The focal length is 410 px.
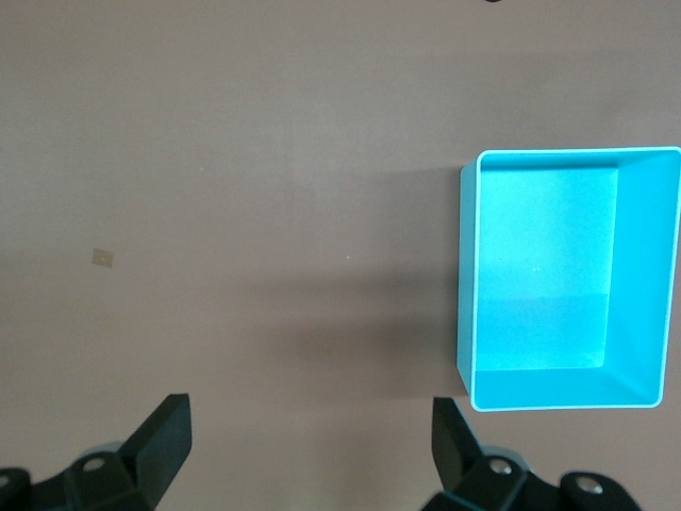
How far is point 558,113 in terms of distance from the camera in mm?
562

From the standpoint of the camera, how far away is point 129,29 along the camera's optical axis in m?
0.55

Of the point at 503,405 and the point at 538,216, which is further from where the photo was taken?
the point at 538,216

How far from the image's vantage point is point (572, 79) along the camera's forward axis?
1.823 ft

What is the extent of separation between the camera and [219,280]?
1.952ft

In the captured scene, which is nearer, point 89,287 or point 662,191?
point 662,191

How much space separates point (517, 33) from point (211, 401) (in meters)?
0.68

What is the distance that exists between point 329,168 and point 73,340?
45.6 cm

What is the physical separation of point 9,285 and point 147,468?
2.125ft

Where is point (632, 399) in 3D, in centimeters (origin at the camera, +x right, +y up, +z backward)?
(37.5, -18.5, -52.8)

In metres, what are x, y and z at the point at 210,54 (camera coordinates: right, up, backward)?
(-0.180, 0.274, -0.554)

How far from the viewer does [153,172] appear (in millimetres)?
575

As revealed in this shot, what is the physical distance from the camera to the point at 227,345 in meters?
0.61

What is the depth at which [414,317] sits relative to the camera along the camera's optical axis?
0.60 metres

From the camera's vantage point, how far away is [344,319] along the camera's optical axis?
0.60m

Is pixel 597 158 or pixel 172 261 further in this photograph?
pixel 172 261

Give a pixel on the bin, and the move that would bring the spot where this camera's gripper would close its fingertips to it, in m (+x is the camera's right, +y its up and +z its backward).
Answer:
[569, 280], offset (0.338, 0.026, -0.427)

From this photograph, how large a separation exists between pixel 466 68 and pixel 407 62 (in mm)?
81
